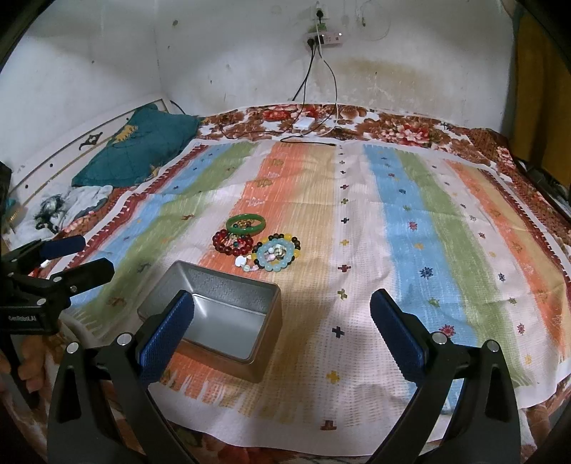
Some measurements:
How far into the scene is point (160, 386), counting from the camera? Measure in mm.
It's 171 millimeters away.
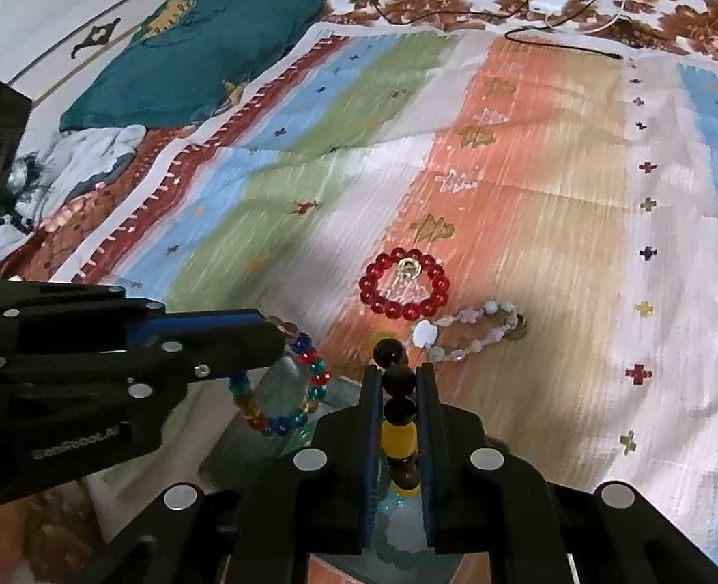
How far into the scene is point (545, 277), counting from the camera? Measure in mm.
It's 307 millimeters away.
